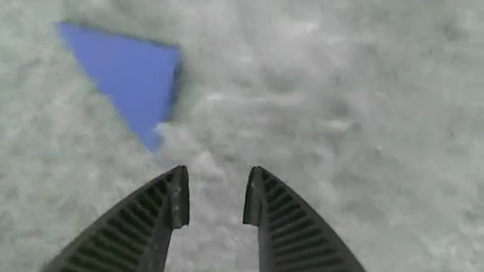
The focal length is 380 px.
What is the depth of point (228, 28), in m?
0.16
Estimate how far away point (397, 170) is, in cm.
20.2
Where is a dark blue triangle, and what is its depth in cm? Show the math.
Location: (130, 77)
Edges: (101, 91), (160, 43)
Span in the image = √((160 - 101)² + (91 - 43)²) = 76 px
Actual span ≈ 3.2 cm
Distance from the camera = focal length × actual span / span in the image = 380 × 3.2 / 76 = 16.0 cm
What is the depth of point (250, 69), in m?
0.17
